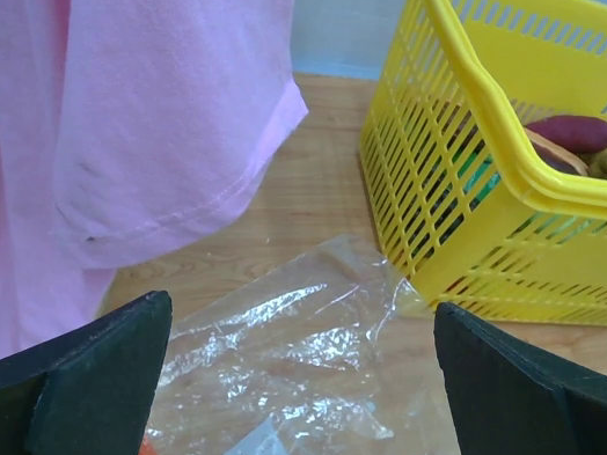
camera range to the bag at (307, 373) = 39.9 cm.
which nearer the point at (117, 391) vs the point at (593, 254) = The point at (117, 391).
estimated depth of the point at (469, 246) = 33.6 cm.
